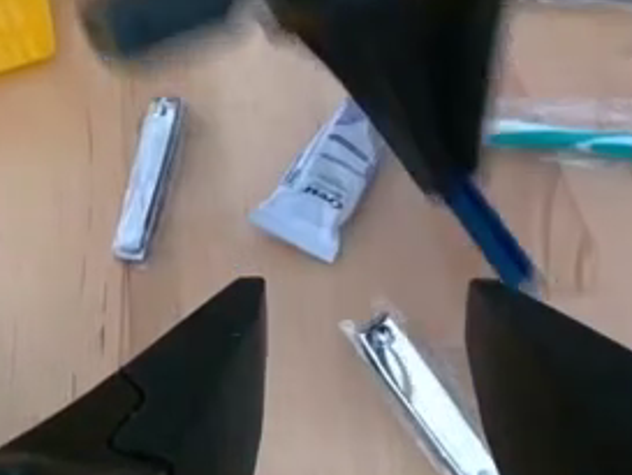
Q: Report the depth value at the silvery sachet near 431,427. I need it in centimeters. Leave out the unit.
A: 25.7
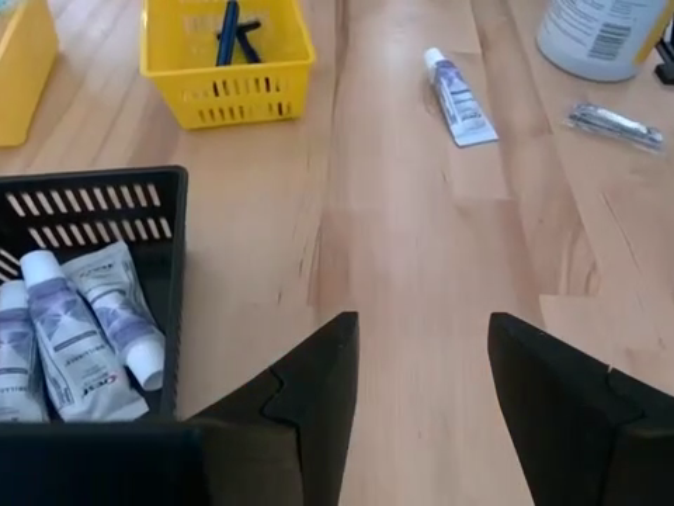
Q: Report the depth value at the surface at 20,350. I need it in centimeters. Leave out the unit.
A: 22.7
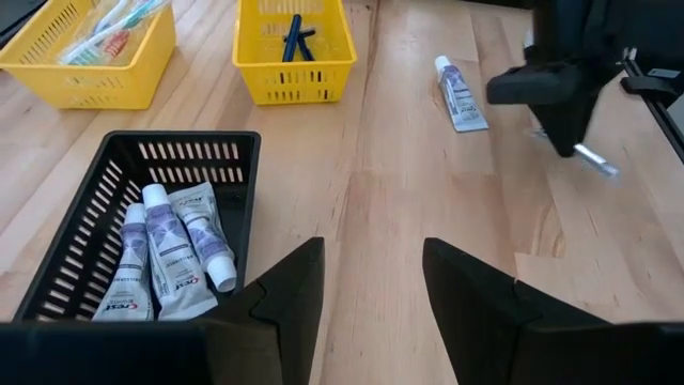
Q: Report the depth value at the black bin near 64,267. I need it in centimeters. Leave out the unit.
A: 20.1
